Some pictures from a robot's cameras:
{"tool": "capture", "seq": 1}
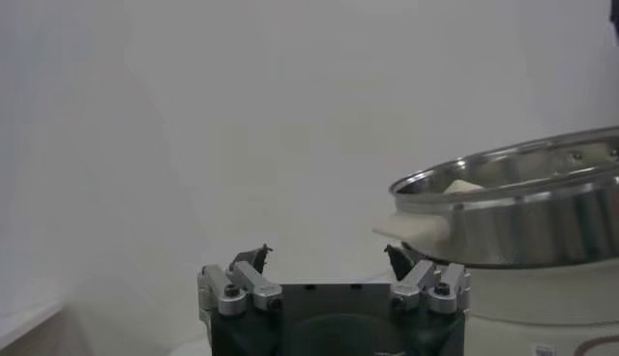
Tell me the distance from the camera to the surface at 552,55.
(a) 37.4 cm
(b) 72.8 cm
(b) 72.8 cm
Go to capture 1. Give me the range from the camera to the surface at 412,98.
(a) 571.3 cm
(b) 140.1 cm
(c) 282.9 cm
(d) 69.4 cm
(d) 69.4 cm
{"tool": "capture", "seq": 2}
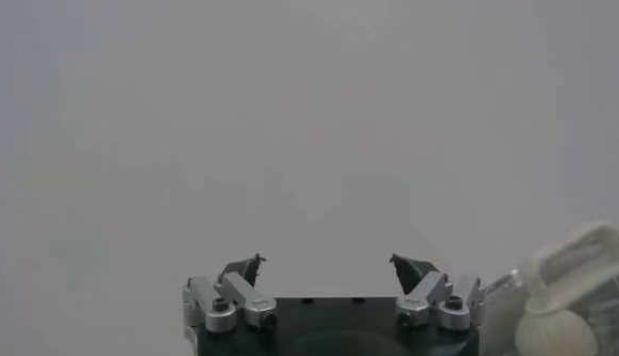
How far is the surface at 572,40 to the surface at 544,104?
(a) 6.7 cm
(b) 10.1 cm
(b) 10.1 cm
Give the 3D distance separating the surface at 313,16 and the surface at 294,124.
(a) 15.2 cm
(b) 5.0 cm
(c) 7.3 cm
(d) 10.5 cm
(a) 15.2 cm
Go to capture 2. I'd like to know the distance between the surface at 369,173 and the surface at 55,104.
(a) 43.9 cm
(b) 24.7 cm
(a) 43.9 cm
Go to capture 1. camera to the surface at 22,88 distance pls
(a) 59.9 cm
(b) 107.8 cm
(a) 59.9 cm
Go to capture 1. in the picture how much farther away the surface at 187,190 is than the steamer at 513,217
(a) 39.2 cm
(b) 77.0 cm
(a) 39.2 cm
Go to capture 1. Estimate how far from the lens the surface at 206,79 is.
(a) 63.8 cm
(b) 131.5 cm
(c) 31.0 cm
(a) 63.8 cm
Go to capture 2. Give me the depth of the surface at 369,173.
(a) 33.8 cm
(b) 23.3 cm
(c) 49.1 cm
(c) 49.1 cm
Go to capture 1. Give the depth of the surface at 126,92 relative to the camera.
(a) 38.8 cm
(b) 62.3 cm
(b) 62.3 cm
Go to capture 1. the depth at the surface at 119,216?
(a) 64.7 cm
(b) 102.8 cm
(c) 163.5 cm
(a) 64.7 cm
